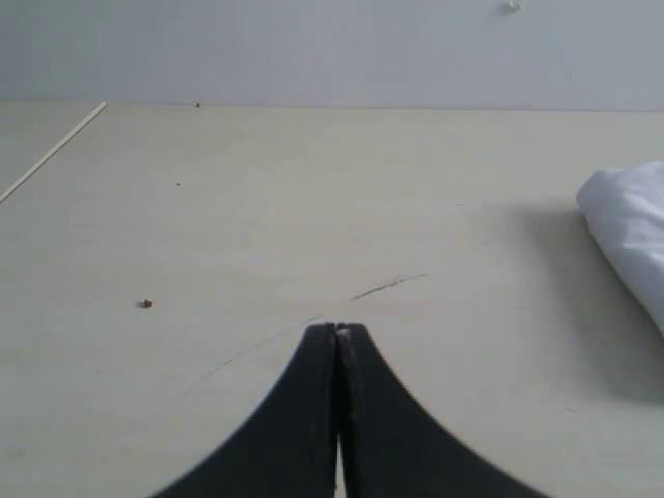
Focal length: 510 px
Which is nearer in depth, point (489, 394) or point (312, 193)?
point (489, 394)
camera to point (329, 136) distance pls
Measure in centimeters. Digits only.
60.6
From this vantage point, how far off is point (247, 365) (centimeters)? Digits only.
32.6
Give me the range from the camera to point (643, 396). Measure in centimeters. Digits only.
30.3
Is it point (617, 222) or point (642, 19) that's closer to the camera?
point (617, 222)
